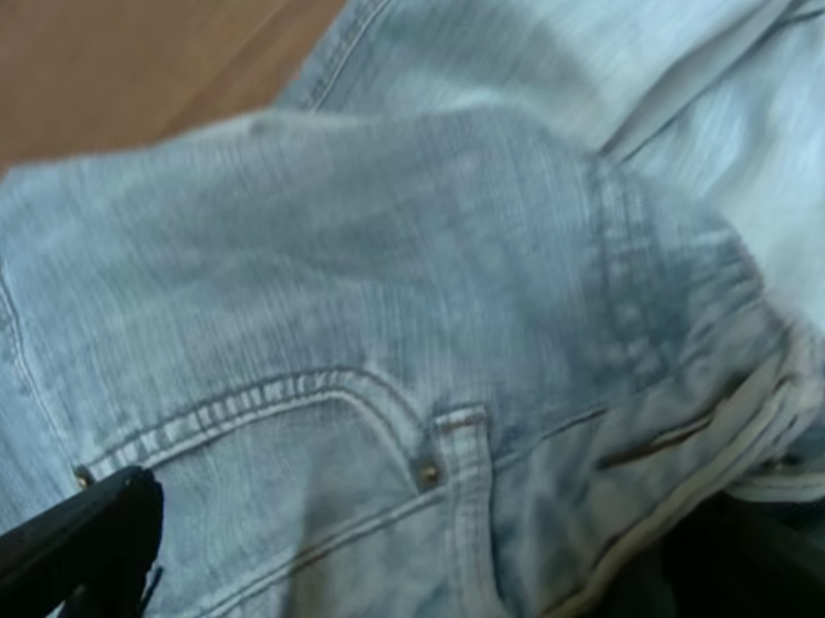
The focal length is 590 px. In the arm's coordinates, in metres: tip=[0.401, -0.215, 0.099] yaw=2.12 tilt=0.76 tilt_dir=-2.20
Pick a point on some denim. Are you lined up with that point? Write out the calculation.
Denim: pixel (438, 351)
Going straight down, the gripper lands at: (475, 483)
Offset right in the picture ≈ -0.009 m
Offset up in the picture ≈ 0.031 m
Picture right, in the arm's axes = (cos(yaw), sin(yaw)) = (cos(2.12), sin(2.12)) = (-0.522, 0.853)
Picture up, in the arm's axes = (-sin(yaw), cos(yaw)) = (-0.853, -0.522)
Move = offset right × picture right + offset up × picture up = -0.009 × (-0.522, 0.853) + 0.031 × (-0.853, -0.522) = (-0.022, -0.024) m
Goal = tip + move = (0.401, -0.215) + (-0.022, -0.024) = (0.379, -0.239) m
Length of the move = √((-0.022)² + (-0.024)²) = 0.033 m
Lined up (within 0.02 m)? 0.033 ≥ 0.02, so no
